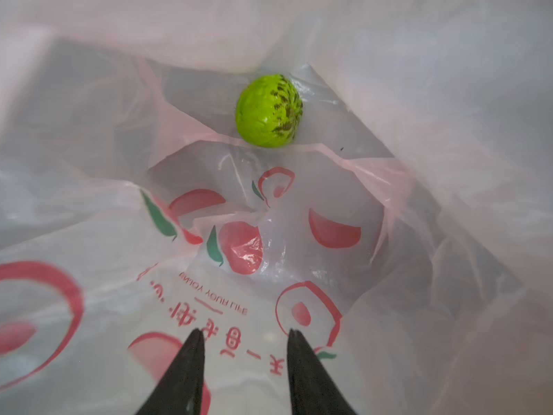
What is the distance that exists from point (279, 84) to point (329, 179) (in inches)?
4.32

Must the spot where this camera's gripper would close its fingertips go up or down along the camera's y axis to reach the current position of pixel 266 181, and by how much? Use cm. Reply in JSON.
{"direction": "up", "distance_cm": 7.8}

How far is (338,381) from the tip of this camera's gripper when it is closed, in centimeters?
14.1

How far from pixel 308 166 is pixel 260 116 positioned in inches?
3.09

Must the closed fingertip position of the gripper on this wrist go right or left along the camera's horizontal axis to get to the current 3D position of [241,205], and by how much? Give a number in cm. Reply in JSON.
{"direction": "left", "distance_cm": 2.8}

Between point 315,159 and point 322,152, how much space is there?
0.036 feet

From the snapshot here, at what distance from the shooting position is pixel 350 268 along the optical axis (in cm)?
25.3

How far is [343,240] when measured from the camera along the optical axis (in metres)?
0.259

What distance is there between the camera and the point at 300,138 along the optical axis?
282 mm

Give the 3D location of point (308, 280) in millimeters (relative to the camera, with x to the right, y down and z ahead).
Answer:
(31, 71, 247)

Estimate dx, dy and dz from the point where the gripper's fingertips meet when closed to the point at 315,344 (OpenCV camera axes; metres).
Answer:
(0.049, 0.072, 0.136)

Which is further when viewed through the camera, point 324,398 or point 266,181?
point 266,181

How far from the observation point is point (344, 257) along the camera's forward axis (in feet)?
0.838

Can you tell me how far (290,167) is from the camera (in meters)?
0.274

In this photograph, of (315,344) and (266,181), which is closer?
(315,344)

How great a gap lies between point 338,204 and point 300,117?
0.102 m

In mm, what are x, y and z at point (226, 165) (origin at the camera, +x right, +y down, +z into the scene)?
(-60, -47, 269)

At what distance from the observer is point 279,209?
0.858 feet

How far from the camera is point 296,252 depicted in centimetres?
25.3

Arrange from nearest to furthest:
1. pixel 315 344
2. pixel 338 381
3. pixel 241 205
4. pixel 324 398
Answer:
1. pixel 324 398
2. pixel 338 381
3. pixel 315 344
4. pixel 241 205

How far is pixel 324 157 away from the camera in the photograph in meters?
0.279

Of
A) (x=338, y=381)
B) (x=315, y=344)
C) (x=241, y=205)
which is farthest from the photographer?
(x=241, y=205)

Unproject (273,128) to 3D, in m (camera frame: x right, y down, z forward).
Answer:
(-0.005, -0.077, 0.240)

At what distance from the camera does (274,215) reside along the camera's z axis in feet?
0.853

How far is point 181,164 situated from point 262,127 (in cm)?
10.5
